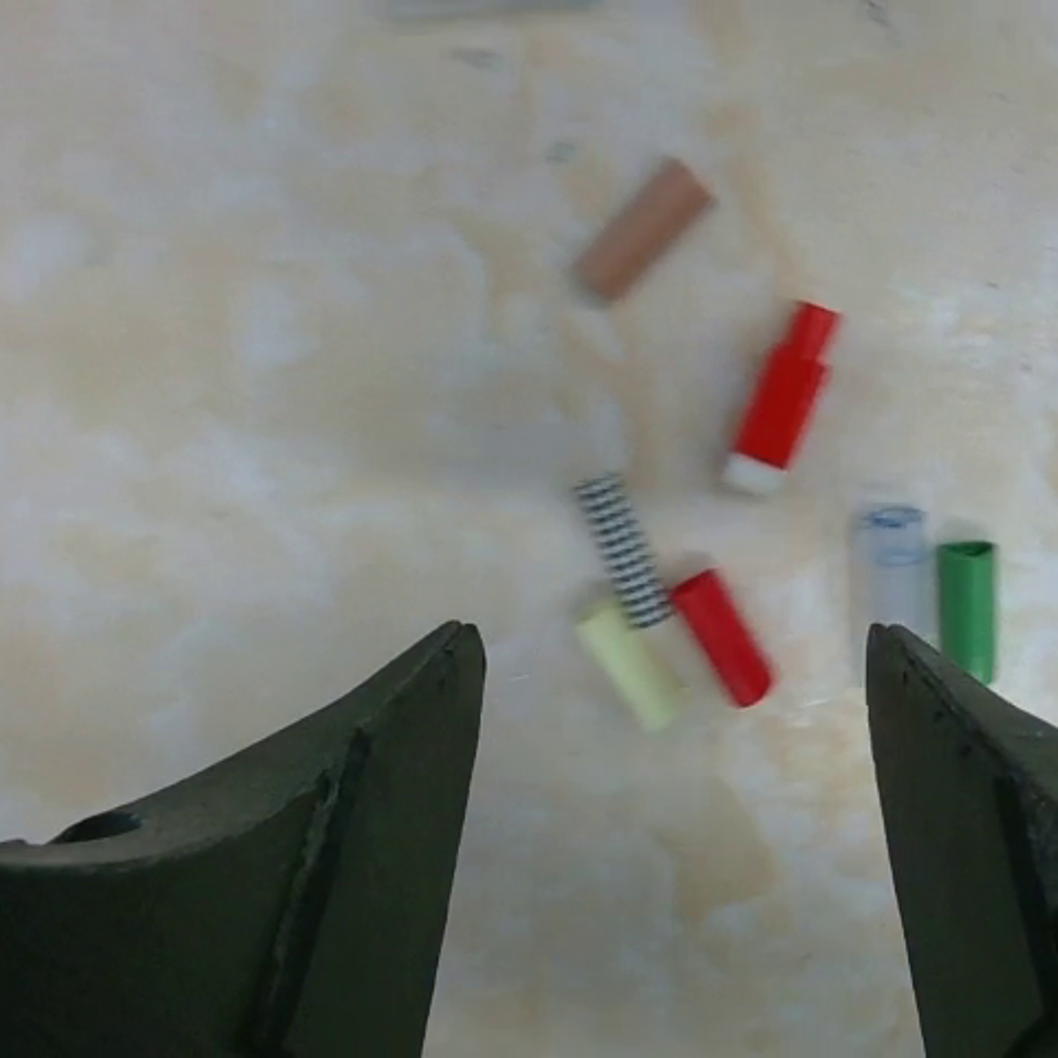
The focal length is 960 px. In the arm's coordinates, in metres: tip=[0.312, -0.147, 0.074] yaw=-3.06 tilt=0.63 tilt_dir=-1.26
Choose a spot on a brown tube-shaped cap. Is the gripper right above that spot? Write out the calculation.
Brown tube-shaped cap: at (673, 199)
Where the gripper would land: (722, 538)
Offset right in the picture ≈ -0.010 m
Offset up in the picture ≈ 0.071 m
Picture right, in the arm's axes = (cos(yaw), sin(yaw)) = (cos(-3.06), sin(-3.06)) = (-0.997, -0.082)
Picture up, in the arm's axes = (-sin(yaw), cos(yaw)) = (0.082, -0.997)
Move = offset right * picture right + offset up * picture up = -0.010 * (-0.997, -0.082) + 0.071 * (0.082, -0.997) = (0.016, -0.070) m
Goal = tip + move = (0.312, -0.147) + (0.016, -0.070) = (0.328, -0.217) m
Length of the move = sqrt(0.016^2 + (-0.070)^2) = 0.072 m
Lined up (within 0.02 m)? 0.072 >= 0.02, so no
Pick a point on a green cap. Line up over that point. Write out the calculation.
Green cap: at (964, 560)
Where the gripper would land: (722, 538)
Offset right in the picture ≈ 0.051 m
Offset up in the picture ≈ -0.001 m
Picture right, in the arm's axes = (cos(yaw), sin(yaw)) = (cos(-3.06), sin(-3.06)) = (-0.997, -0.082)
Picture up, in the arm's axes = (-sin(yaw), cos(yaw)) = (0.082, -0.997)
Move = offset right * picture right + offset up * picture up = 0.051 * (-0.997, -0.082) + (-0.001) * (0.082, -0.997) = (-0.051, -0.003) m
Goal = tip + move = (0.312, -0.147) + (-0.051, -0.003) = (0.261, -0.150) m
Length of the move = sqrt((-0.051)^2 + (-0.003)^2) = 0.051 m
Already lined up (within 0.02 m)? 0.051 >= 0.02, so no
